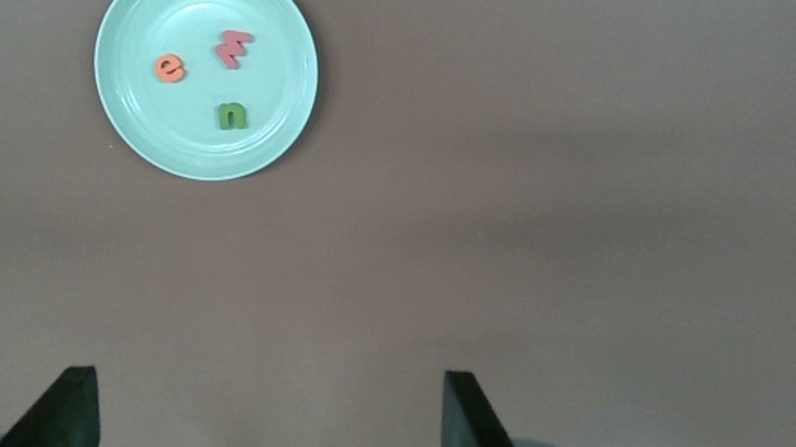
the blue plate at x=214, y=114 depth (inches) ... 21.8
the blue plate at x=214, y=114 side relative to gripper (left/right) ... left
